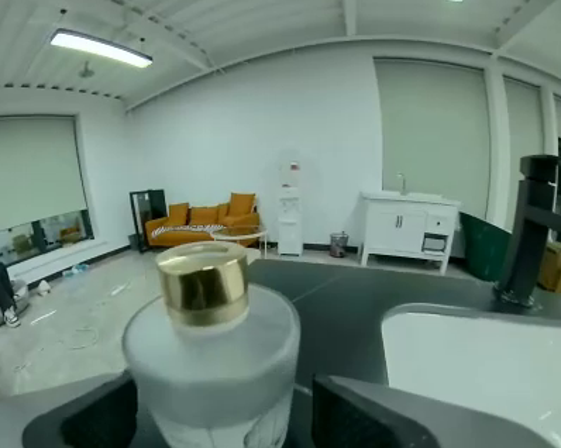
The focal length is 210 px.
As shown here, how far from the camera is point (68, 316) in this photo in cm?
120.9

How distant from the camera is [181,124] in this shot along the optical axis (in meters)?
3.267

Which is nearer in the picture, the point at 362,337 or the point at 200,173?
the point at 362,337

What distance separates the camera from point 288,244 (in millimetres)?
2892

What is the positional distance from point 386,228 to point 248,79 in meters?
2.656

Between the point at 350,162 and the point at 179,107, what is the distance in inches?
108.83

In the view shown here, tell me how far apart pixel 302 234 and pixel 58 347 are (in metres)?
2.885

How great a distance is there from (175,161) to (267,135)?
64.17 inches

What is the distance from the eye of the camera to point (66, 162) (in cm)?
239.6

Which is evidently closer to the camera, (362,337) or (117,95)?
(362,337)

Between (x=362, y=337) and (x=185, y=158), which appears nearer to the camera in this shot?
(x=362, y=337)

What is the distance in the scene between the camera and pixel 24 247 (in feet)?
5.582

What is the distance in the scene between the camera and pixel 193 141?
3.267 metres

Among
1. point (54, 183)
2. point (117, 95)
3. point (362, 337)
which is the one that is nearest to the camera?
point (362, 337)

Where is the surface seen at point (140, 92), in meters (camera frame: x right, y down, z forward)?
(-2.290, -2.533, 3.141)

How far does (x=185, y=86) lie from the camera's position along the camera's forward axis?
10.275 ft

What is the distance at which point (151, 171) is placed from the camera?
11.648ft

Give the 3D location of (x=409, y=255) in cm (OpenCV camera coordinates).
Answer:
(146.3, 29.5, 236.0)

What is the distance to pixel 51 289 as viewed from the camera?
1.673m

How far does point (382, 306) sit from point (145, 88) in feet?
14.686

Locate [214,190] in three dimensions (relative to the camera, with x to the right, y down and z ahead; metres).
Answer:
(-1.015, -0.554, 3.335)

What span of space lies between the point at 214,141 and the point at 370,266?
9.062 feet

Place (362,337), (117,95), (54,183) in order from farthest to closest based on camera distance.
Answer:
(117,95) → (54,183) → (362,337)
